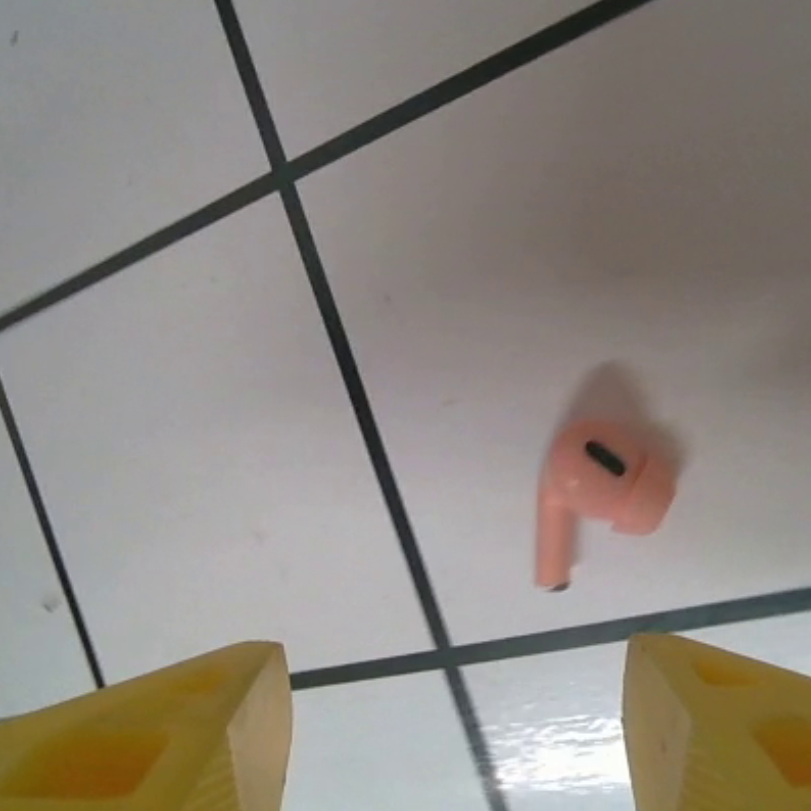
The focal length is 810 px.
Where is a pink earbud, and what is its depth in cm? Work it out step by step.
Pixel: (599, 474)
Opposite edges: (538, 503), (666, 509)
Size in pixels = sqrt((666 - 538)**2 + (509 - 503)**2) = 128 px
Physical size ~ 2.3 cm
Distance = focal length * physical size / size in pixels = 810 * 2.3 / 128 = 14.6 cm
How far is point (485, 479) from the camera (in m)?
0.150
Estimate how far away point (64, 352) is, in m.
0.190
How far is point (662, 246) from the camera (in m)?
0.130
